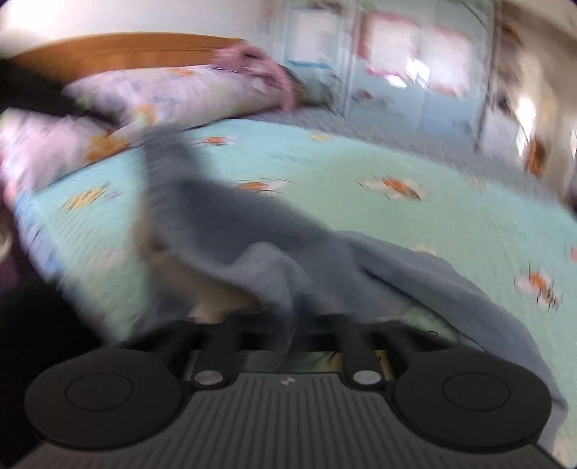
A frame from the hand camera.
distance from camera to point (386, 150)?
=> 862 millimeters.
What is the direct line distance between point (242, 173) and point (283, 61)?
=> 2299 millimeters.
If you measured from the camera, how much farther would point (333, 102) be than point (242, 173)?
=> 1681 millimeters.
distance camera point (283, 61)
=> 2269 millimeters.
